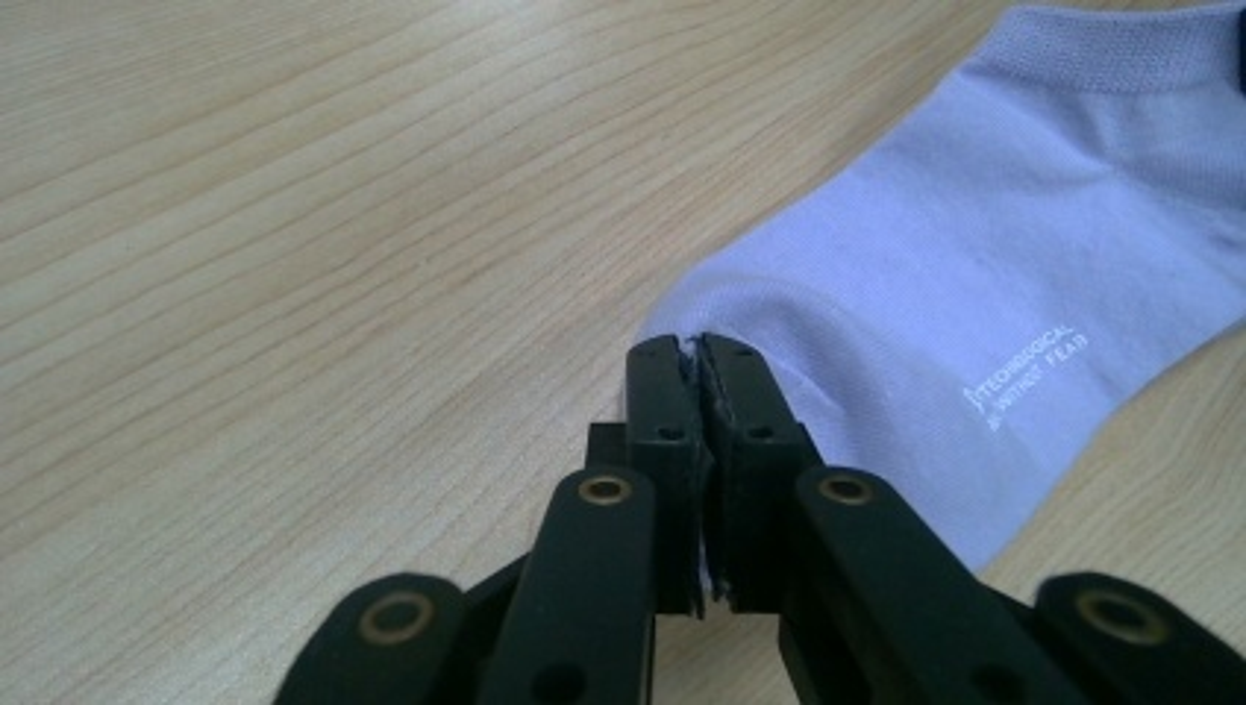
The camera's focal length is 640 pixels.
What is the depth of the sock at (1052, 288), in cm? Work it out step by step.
Actual size ≈ 8.4 cm
Edges: (899, 125), (1143, 384)
Apparent size = √((1143 - 899)² + (384 - 125)²) = 356 px
Depth = focal length · actual size / apparent size = 640 · 8.4 / 356 = 15.1 cm
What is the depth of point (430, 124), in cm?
16.0
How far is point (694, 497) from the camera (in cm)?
8.0
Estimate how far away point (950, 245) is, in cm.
15.9
